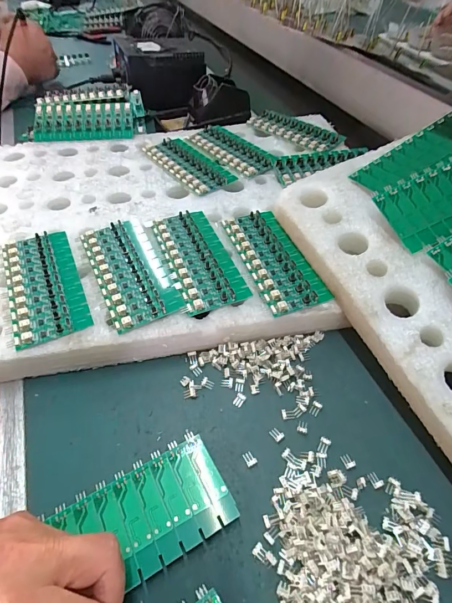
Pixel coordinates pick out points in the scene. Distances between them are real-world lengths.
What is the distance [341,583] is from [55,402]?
24.5 cm

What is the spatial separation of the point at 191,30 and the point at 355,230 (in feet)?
3.200

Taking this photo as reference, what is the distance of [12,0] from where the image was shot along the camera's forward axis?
1352mm

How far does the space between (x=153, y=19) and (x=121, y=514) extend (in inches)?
32.55

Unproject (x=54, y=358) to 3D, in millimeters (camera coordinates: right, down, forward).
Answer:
(-144, 48, 298)

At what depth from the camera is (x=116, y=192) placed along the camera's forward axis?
0.443m

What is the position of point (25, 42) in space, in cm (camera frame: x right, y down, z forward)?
(-39.9, -51.5, 70.8)

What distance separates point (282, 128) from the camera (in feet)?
1.742

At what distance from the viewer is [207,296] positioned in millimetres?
328

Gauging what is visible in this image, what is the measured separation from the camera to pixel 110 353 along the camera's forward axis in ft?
1.009

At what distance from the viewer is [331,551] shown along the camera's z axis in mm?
224

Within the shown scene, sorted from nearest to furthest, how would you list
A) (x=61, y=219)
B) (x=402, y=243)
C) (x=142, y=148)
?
(x=402, y=243) < (x=61, y=219) < (x=142, y=148)

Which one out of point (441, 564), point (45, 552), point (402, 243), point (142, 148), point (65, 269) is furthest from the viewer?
point (142, 148)

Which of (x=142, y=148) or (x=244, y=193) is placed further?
(x=142, y=148)

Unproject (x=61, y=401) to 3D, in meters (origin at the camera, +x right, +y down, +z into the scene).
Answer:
(-0.139, 0.084, 0.300)

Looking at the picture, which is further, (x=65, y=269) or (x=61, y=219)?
(x=61, y=219)

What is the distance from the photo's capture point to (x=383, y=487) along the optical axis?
0.257 m

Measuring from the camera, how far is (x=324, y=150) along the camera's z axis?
48.3 centimetres

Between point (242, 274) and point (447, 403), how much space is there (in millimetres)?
198

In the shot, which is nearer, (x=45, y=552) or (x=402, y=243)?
(x=45, y=552)

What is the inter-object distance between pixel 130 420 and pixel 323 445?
15.5 cm

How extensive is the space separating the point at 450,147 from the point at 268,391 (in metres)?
0.295

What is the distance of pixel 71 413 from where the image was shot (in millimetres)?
294
